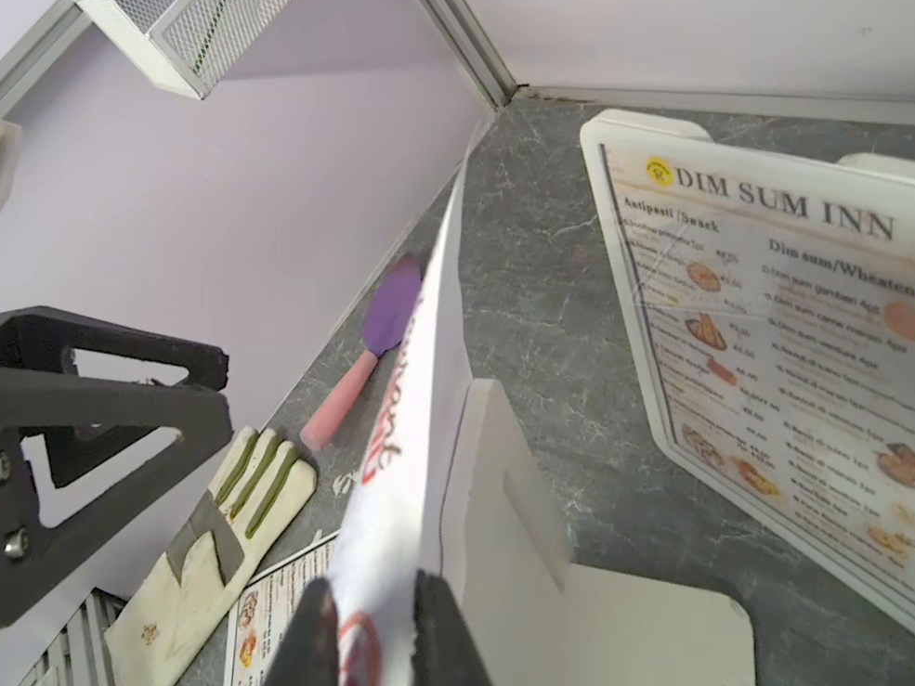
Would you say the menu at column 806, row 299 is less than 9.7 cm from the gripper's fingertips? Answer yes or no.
No.
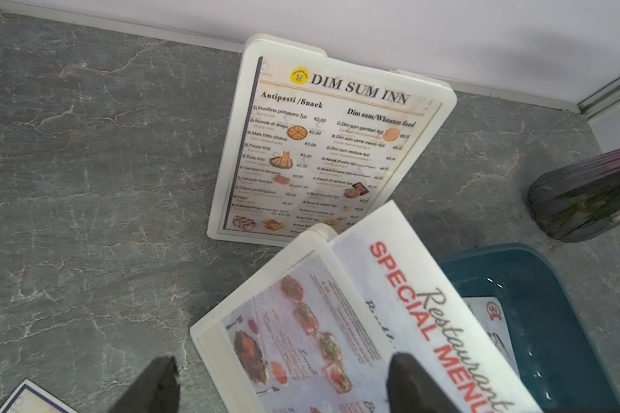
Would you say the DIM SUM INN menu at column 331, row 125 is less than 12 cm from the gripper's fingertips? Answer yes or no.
No.
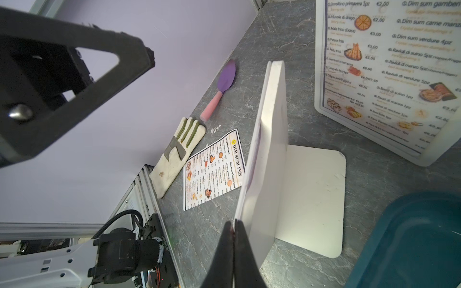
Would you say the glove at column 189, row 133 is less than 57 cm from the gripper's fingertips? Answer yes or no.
Yes.
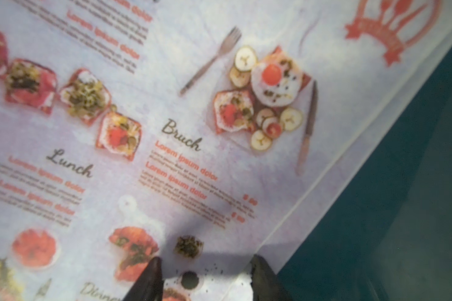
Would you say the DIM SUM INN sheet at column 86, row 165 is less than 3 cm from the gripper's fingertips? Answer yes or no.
No.
